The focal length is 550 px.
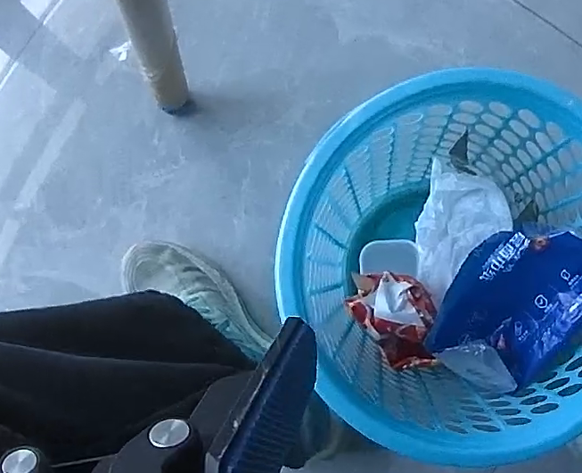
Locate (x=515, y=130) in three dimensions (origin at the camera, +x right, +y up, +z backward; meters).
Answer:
(0.174, 0.083, -0.398)

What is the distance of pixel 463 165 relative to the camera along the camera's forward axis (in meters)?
0.434

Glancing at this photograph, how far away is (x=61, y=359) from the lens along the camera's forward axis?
0.910ft

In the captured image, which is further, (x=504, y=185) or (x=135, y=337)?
(x=504, y=185)

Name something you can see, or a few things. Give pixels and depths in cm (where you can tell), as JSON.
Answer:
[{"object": "crumpled red wrapper", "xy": [389, 309], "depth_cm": 45.6}, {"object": "small white tub", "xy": [386, 258], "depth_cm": 53.4}, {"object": "light blue plastic basket", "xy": [349, 176]}, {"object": "blue snack bag", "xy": [526, 296], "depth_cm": 39.9}]

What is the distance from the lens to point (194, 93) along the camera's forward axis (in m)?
0.629

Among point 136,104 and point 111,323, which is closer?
point 111,323

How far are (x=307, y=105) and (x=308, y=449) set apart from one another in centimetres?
36.7

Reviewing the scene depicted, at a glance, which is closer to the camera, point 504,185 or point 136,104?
point 504,185

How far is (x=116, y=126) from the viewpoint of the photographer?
24.99 inches

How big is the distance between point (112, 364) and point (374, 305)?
0.235 m

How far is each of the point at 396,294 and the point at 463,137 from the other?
0.146 meters

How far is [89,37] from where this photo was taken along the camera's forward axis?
650 mm

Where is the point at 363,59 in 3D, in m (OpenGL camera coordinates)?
(0.079, 0.206, -0.613)

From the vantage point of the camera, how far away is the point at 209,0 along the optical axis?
0.638 metres

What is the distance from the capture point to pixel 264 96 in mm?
620

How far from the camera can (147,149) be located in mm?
628

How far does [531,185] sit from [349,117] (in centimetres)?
21.1
